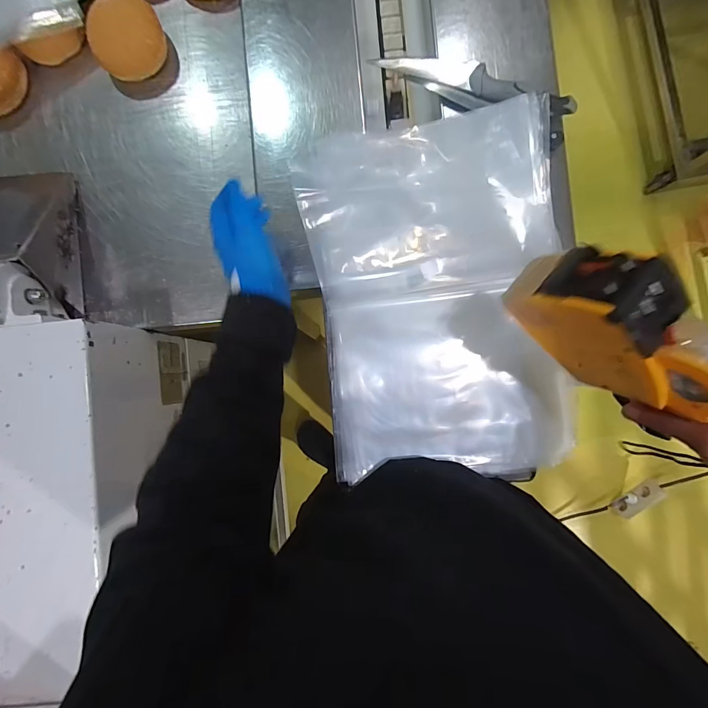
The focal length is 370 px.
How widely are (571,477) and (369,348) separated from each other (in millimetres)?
1158

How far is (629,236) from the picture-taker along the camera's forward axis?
141.8cm

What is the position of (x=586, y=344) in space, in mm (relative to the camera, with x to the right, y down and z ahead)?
(188, -8, 299)

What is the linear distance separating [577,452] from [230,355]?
1.320 m

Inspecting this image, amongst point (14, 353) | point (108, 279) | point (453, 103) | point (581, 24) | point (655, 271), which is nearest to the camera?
point (655, 271)

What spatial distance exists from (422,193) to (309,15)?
0.998 ft

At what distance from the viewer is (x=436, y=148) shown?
46.1 cm

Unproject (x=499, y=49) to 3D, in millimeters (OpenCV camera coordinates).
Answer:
(194, -407, 494)

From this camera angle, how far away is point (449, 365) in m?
0.472

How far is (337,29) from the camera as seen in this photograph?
502mm

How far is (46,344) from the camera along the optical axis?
428mm

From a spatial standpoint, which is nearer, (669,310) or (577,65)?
(669,310)

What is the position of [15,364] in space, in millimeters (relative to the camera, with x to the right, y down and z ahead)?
(-391, 12, 426)

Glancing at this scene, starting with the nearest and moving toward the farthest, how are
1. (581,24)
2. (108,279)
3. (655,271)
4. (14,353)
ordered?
(655,271), (14,353), (108,279), (581,24)

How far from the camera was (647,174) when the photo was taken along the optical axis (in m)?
1.371

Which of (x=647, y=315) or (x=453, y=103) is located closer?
(x=647, y=315)

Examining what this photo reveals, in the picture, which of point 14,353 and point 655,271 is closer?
point 655,271

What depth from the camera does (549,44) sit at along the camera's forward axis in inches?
19.20

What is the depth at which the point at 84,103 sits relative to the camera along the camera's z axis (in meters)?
0.546

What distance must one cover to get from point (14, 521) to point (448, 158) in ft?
2.173

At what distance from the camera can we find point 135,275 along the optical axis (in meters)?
0.541

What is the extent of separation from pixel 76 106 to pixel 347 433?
0.622 m

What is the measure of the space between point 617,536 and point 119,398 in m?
1.588
